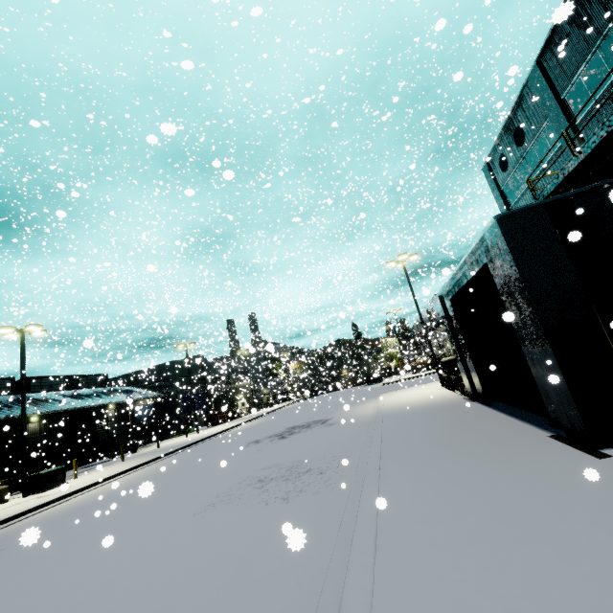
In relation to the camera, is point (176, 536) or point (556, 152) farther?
point (556, 152)

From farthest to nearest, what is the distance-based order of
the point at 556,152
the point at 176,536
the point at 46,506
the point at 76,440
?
the point at 76,440 > the point at 556,152 > the point at 46,506 > the point at 176,536

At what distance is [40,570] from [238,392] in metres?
43.6

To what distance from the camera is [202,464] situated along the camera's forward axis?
15672mm

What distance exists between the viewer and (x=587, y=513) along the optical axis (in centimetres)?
389

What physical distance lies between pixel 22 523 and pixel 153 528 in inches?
354

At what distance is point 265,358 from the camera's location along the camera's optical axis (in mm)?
68812

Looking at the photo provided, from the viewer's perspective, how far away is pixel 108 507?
37.6 ft

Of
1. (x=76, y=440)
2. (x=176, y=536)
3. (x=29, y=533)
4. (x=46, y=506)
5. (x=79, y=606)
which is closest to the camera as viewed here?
(x=29, y=533)

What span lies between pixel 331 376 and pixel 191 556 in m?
62.2

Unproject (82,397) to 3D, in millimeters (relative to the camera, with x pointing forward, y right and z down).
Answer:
(34656, -25288, 10343)

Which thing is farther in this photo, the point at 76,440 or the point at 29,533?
the point at 76,440

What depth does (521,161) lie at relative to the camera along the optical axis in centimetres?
1911

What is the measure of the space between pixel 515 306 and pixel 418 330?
75793mm

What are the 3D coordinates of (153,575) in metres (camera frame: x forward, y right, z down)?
(5.58, -2.78, 4.89)

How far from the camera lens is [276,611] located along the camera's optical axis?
3.89m

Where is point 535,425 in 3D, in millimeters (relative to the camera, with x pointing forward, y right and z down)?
(7871, 5891, 3062)

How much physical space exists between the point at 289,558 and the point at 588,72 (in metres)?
20.3

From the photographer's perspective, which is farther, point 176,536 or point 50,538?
point 50,538

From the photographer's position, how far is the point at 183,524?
25.5 ft

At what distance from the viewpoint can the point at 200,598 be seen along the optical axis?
454cm

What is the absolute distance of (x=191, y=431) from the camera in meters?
39.9

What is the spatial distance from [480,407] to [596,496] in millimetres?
8031
